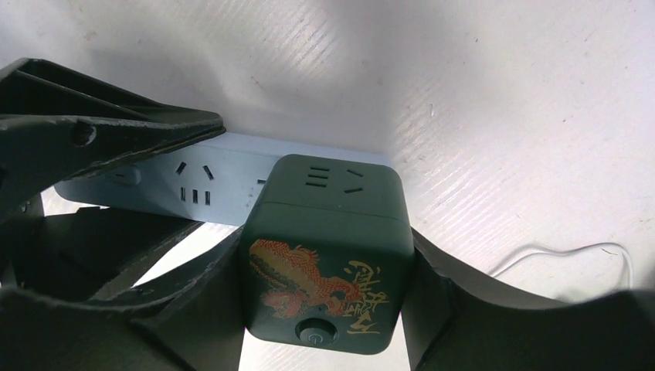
Sweeping your eyes across from the right edge, would the pale blue power strip be seen before or after the midpoint?
after
After exchanging the positions of the dark green plastic cube plug and the pale blue power strip, would the camera see the pale blue power strip as the more distant of the two?
no
Of the two sideways gaps around the pale blue power strip, is the gap to the left border the larger one?
no
Which would a lidar pulse from the camera bounce back from sooner: the dark green plastic cube plug or the pale blue power strip?
the dark green plastic cube plug
